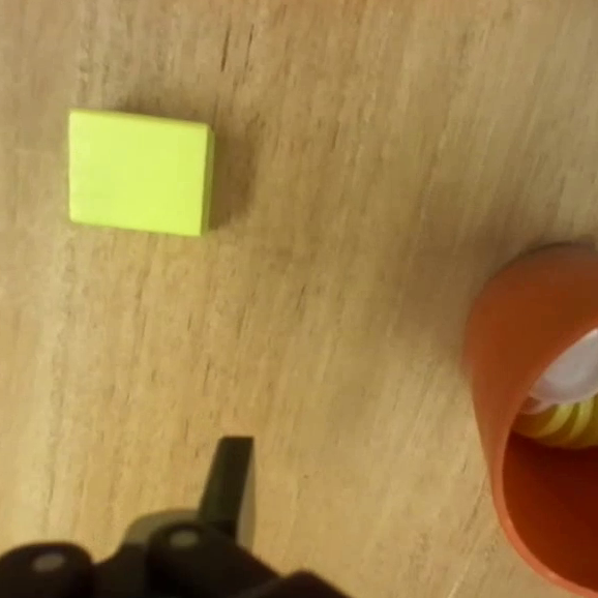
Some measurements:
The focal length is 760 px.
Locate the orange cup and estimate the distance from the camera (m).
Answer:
(516, 310), 0.191 m
